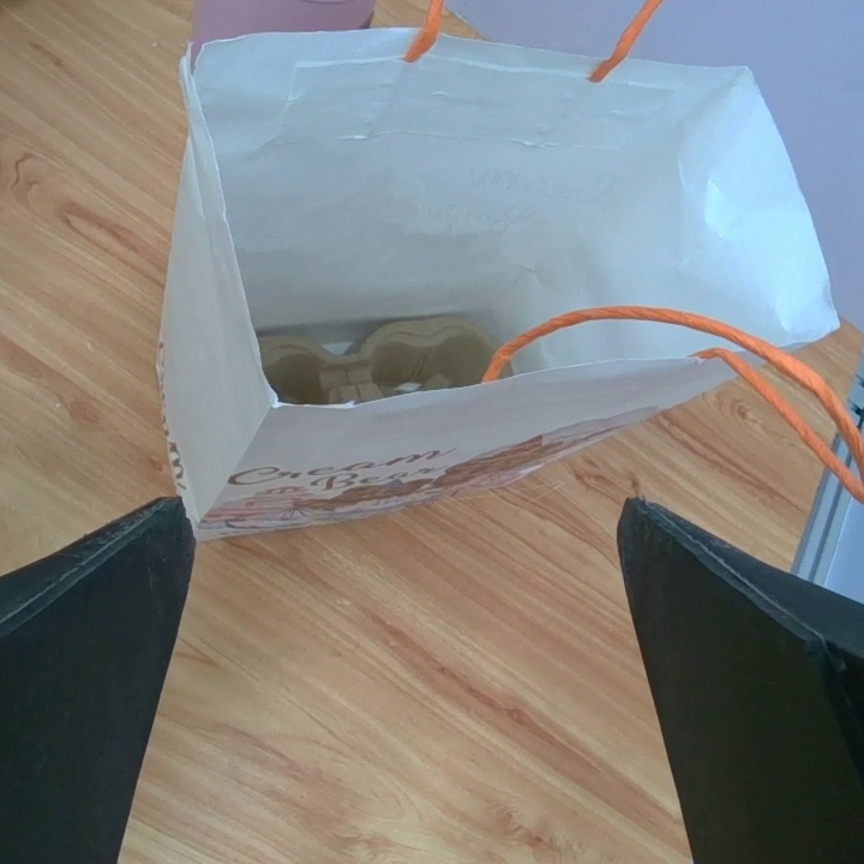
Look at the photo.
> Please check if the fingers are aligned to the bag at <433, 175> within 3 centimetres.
No
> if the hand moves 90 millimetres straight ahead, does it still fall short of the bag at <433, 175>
Yes
